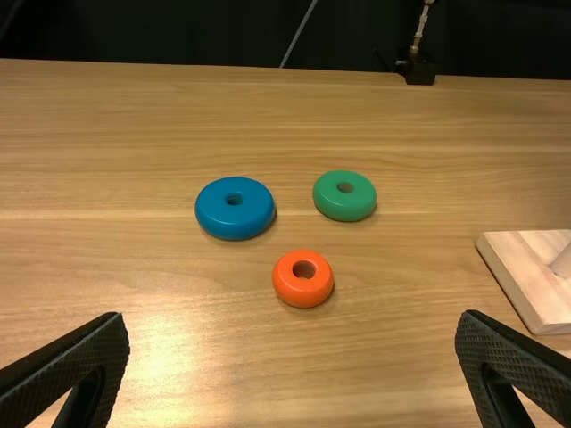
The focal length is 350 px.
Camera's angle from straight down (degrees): 47
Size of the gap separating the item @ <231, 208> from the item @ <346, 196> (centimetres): 3.9
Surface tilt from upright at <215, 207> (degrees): 90
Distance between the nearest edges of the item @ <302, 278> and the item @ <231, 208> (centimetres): 3.9
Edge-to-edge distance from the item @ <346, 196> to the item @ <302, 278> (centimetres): 5.8
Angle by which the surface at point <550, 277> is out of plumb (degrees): 86
